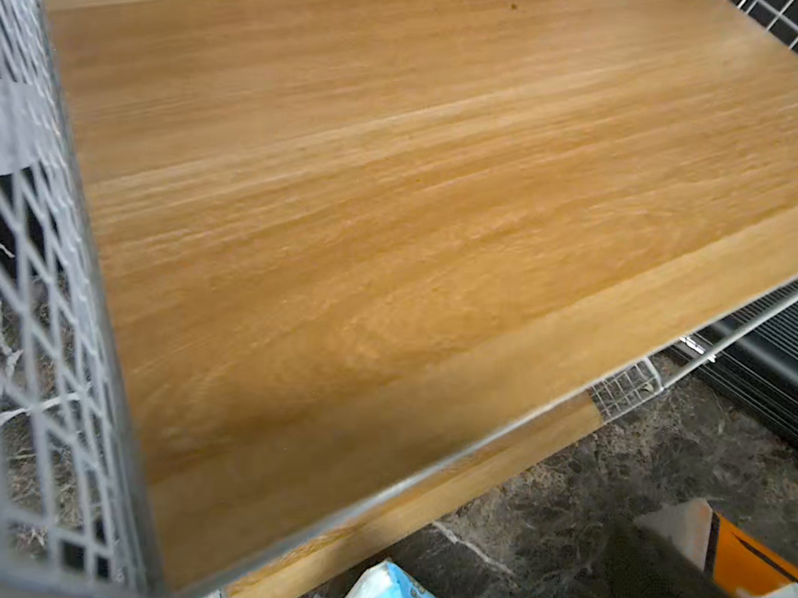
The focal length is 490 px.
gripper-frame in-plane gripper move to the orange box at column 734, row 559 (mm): 206 right, 172 down
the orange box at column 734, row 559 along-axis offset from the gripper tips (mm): 115
